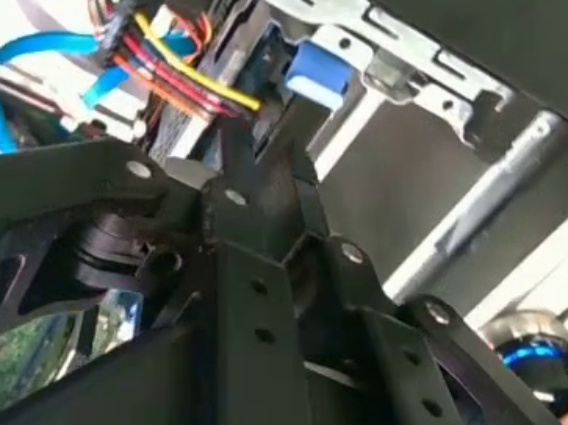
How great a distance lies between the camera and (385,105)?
0.31 m

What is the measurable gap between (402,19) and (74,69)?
216 mm

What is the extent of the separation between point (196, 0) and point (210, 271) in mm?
81

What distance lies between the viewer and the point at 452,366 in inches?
4.54

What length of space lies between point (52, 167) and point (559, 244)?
0.40m

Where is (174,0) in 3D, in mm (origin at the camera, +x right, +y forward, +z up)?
(-26, 145, 51)

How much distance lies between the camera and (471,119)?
183mm

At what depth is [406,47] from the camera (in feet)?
0.52

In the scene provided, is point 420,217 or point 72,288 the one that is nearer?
point 72,288

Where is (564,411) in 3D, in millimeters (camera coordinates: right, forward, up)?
(187, 441, -134)

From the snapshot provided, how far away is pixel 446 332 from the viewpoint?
119mm

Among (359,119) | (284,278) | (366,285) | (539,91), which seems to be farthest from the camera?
(359,119)

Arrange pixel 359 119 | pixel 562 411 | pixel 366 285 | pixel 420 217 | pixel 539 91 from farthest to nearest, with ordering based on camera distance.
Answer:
pixel 562 411
pixel 420 217
pixel 359 119
pixel 539 91
pixel 366 285

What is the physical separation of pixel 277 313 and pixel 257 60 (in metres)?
0.11

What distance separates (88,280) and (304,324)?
0.04 meters

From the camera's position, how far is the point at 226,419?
6.5cm

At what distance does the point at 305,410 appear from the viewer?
7.4cm

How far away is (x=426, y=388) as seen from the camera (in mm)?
90

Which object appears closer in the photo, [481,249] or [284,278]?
[284,278]

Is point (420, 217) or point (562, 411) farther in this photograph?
point (562, 411)

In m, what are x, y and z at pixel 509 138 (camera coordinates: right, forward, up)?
(0.061, 0.177, 0.020)

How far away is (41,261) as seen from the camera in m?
0.09

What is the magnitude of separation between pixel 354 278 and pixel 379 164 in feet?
0.58
